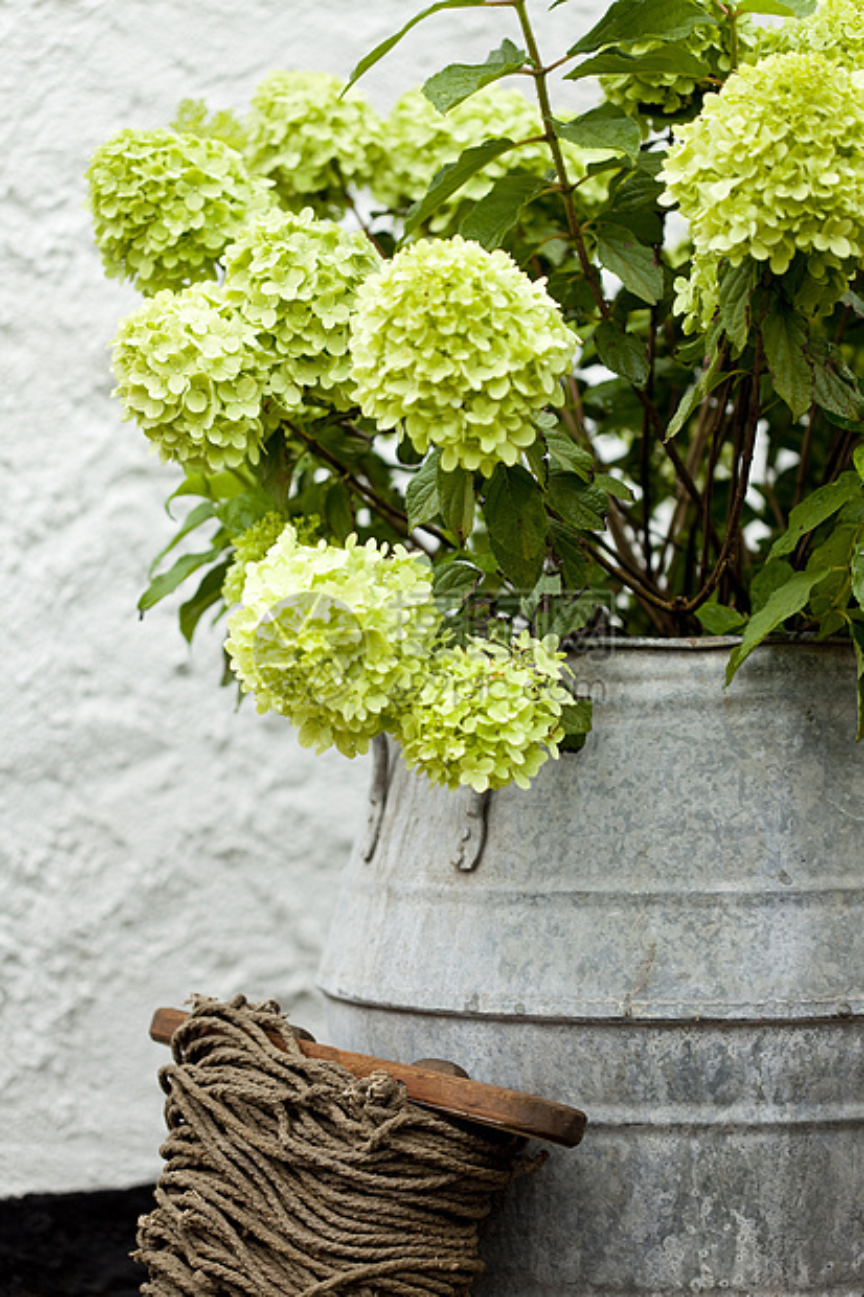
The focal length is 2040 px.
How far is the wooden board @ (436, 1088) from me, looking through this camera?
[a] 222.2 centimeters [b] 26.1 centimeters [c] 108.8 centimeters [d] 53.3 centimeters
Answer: [c] 108.8 centimeters
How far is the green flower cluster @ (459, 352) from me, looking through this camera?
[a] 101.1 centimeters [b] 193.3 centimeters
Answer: [a] 101.1 centimeters
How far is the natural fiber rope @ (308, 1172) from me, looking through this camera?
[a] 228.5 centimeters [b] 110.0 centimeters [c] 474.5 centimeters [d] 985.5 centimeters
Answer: [b] 110.0 centimeters
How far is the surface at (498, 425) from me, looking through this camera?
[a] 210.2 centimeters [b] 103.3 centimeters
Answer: [b] 103.3 centimeters
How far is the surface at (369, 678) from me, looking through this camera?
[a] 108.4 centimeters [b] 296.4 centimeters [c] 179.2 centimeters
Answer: [a] 108.4 centimeters
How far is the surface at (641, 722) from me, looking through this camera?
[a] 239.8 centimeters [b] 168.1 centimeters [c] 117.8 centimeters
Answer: [c] 117.8 centimeters
